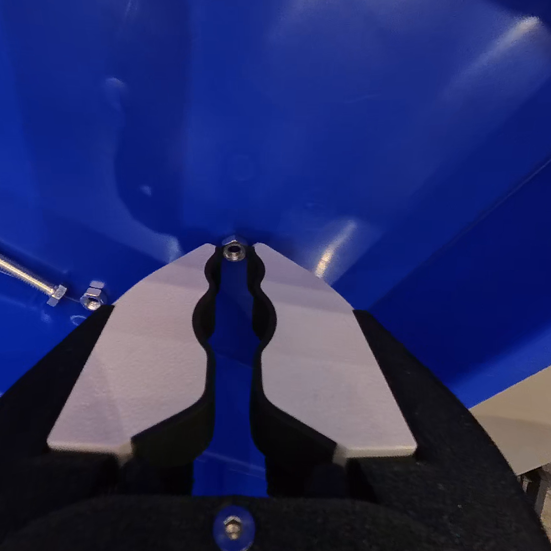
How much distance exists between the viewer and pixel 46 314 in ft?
0.466

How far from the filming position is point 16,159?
115 millimetres

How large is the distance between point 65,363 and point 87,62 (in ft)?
0.277

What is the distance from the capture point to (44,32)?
0.094 meters

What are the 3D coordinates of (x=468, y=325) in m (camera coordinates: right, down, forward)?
(0.064, 0.017, 0.132)

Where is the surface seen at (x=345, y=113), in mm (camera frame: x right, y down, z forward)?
(21, -50, 116)

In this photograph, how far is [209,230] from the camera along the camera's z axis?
0.456 ft

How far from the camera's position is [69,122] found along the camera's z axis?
109 millimetres

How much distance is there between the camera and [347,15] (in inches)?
3.93

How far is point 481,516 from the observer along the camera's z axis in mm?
59

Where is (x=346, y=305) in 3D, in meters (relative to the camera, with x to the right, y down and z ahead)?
(0.018, 0.008, 0.100)

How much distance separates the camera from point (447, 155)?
0.419ft

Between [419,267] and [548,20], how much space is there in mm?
84

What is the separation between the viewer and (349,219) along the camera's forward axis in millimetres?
141
